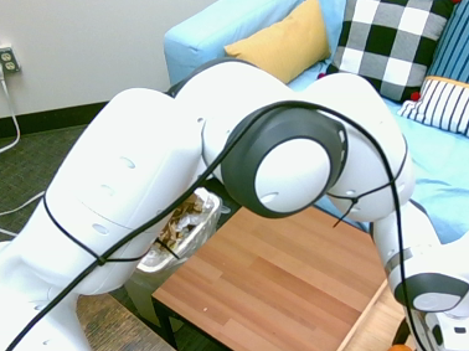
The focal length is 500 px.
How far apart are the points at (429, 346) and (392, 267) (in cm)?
19.6
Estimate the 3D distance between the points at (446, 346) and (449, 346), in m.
0.006
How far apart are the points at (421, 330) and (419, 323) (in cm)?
1.3
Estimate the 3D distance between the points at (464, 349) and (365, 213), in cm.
37.6
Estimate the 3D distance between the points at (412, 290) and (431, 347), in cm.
18.9
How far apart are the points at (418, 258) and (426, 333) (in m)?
0.205
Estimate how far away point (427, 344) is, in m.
0.869
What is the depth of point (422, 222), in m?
0.786
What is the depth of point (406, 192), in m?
0.553
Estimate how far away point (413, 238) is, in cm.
76.0
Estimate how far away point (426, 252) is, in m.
0.740
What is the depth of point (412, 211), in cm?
56.9
